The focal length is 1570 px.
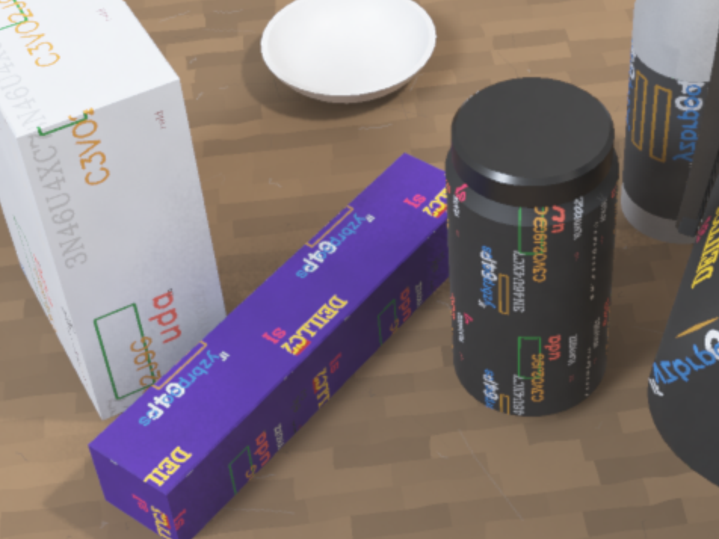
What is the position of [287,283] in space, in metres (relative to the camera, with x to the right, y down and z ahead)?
(-0.031, 0.006, 0.674)

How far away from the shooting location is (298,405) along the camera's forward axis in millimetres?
656

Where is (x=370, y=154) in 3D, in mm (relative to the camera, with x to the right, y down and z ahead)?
(6, -57, 785)

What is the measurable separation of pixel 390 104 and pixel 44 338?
21.9 centimetres

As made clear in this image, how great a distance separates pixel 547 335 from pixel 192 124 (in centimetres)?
26.9

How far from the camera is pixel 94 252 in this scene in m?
0.614

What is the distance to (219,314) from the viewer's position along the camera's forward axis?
2.197ft

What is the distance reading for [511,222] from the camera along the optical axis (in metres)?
0.576

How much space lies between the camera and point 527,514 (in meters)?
0.628

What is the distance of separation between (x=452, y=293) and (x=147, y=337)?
0.129 m

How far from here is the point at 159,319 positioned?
2.146ft

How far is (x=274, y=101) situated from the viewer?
0.818m

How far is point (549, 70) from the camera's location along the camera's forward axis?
82.1 centimetres

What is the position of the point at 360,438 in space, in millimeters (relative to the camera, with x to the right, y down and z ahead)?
(0, 71, 661)

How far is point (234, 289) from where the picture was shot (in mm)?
727
